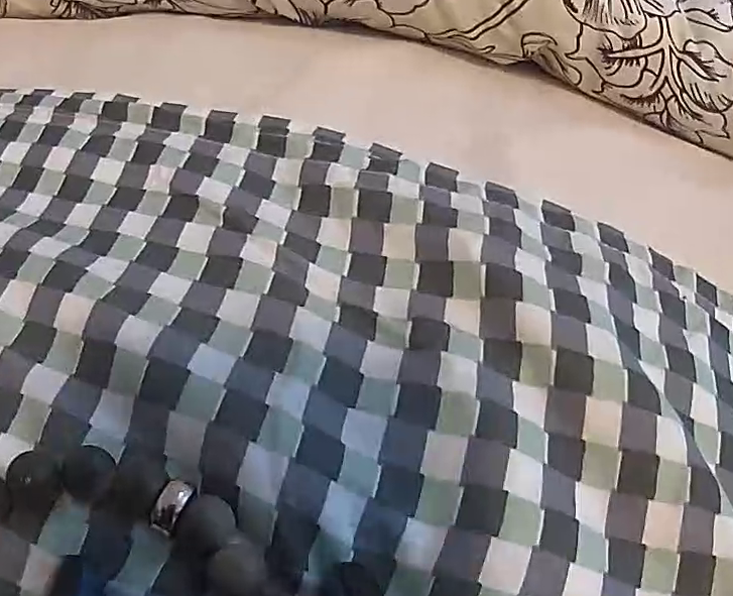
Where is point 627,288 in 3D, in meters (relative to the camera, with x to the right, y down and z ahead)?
(0.076, -0.005, 0.170)

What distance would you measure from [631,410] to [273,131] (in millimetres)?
137

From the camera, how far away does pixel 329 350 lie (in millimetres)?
145

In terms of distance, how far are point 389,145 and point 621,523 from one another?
0.476 feet

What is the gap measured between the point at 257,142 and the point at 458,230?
72mm

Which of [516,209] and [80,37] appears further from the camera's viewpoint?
[80,37]

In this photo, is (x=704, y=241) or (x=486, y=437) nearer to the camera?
(x=486, y=437)

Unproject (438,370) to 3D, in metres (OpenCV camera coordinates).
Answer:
(0.017, 0.016, 0.145)

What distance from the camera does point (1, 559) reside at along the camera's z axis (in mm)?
97

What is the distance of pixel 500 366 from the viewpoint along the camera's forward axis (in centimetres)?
14.7

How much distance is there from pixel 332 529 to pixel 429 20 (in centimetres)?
24.0

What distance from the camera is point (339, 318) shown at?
153 mm

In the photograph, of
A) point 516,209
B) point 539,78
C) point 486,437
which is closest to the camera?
point 486,437

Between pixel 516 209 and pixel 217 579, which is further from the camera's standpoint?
pixel 516 209

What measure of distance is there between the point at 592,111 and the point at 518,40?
46mm

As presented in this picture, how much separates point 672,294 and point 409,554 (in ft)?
0.382

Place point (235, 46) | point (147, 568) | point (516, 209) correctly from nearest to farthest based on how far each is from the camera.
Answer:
point (147, 568) → point (516, 209) → point (235, 46)

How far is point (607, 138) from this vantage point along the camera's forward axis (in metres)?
0.256

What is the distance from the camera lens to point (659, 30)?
0.248 m

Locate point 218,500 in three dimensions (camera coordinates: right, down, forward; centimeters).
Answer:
(-2.8, 3.9, 11.4)

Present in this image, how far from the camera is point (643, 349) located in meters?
0.156

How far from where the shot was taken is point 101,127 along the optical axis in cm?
19.6

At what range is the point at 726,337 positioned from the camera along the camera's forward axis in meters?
0.171
